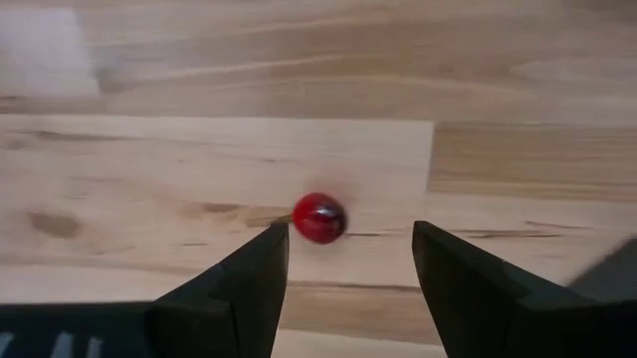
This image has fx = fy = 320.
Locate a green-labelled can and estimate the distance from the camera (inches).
no green-labelled can in this image

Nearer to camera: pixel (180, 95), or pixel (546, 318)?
pixel (546, 318)

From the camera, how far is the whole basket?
not in frame

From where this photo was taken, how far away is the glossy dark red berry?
5.3 inches

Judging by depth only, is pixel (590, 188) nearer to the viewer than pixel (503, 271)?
no

